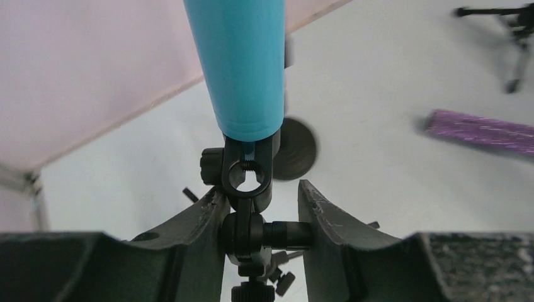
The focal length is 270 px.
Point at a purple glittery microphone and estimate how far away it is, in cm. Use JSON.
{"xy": [473, 129], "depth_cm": 37.7}
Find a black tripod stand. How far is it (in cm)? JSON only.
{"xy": [517, 24], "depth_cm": 43.8}
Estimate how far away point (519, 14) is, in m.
0.43
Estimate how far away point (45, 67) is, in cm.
38.9
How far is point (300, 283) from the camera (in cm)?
34.9
